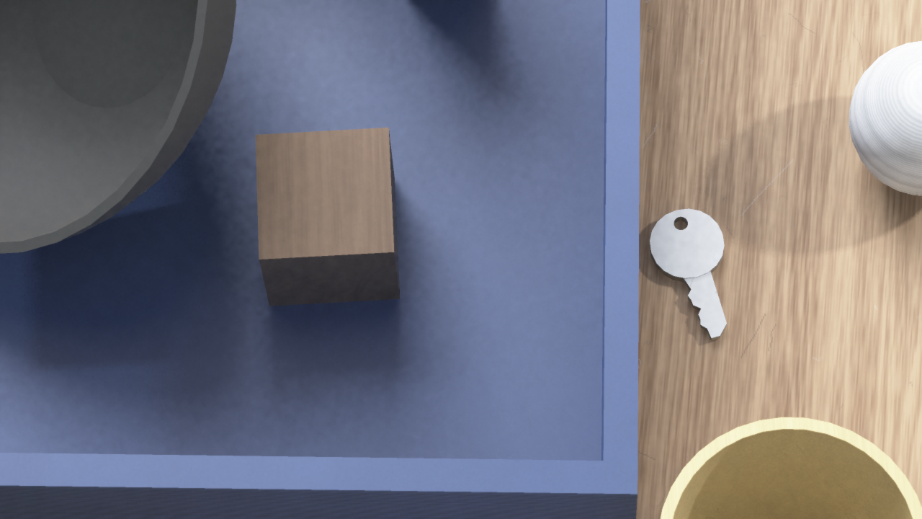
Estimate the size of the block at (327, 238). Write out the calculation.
Real span: about 5.0 cm
Edges: (322, 131), (331, 302)
Span in the image = sqrt((331 - 322)^2 + (302 - 131)^2) = 171 px
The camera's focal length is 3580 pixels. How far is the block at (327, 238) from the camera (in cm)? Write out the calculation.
Depth = focal length * real span / span in the image = 3580 * 5.0 / 171 = 104.7 cm
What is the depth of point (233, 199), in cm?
100.8
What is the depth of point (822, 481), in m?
0.908
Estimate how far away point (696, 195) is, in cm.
100.7
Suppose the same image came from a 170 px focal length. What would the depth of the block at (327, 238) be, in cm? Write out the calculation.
Depth = focal length * real span / span in the image = 170 * 5.0 / 171 = 5.0 cm
